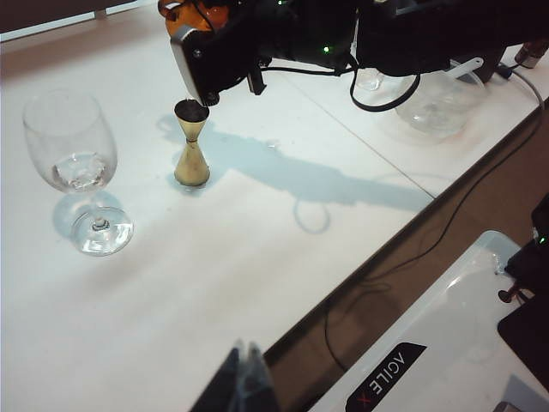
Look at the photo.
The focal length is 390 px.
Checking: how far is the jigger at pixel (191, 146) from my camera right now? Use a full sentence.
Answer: The jigger at pixel (191, 146) appears at a camera distance of 53.9 centimetres.
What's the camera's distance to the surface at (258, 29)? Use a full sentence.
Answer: The photo places the surface at (258, 29) at a depth of 38.3 centimetres.
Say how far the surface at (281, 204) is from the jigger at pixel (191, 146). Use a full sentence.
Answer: The vector from the surface at (281, 204) to the jigger at pixel (191, 146) has a length of 15.7 centimetres.
